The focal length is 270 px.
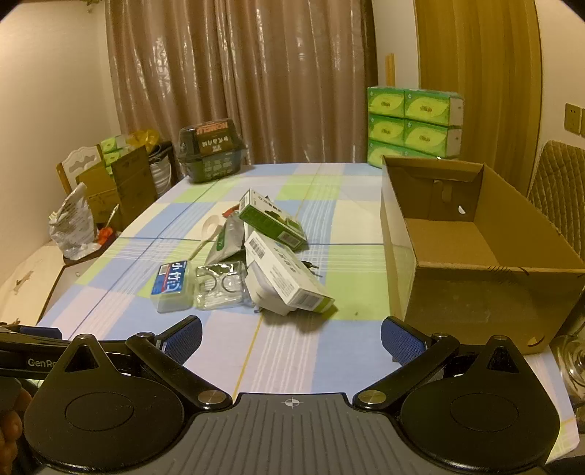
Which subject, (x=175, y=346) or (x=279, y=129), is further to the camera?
(x=279, y=129)

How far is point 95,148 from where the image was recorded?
50.22 inches

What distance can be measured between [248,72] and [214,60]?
225 millimetres

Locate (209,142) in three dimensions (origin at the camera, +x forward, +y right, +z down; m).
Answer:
(0.712, -0.229, -0.315)

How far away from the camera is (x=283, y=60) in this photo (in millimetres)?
1333

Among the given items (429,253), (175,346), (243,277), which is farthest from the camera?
(429,253)

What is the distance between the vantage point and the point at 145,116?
5.185 ft

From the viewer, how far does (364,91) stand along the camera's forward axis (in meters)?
1.325

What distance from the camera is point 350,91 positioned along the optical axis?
1343 mm

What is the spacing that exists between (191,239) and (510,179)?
1037 mm

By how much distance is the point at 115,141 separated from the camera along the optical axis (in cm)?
121.8

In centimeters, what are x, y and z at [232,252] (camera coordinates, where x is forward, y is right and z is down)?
(40.9, -8.7, -0.2)

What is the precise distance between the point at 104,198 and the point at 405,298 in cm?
136.0

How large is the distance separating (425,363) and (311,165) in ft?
2.699

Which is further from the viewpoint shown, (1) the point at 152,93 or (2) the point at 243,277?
(1) the point at 152,93

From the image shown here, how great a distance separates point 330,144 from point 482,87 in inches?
41.58

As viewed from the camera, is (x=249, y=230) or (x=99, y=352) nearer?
(x=99, y=352)

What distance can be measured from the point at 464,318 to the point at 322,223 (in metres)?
0.349

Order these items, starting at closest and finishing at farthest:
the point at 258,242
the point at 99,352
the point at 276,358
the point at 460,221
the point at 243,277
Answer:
the point at 99,352 < the point at 276,358 < the point at 258,242 < the point at 243,277 < the point at 460,221

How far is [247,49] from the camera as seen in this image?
128.8cm

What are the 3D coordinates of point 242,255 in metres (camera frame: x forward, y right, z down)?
(0.413, -0.073, 0.004)

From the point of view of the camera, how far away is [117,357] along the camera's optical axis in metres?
0.070

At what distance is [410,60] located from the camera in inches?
25.89
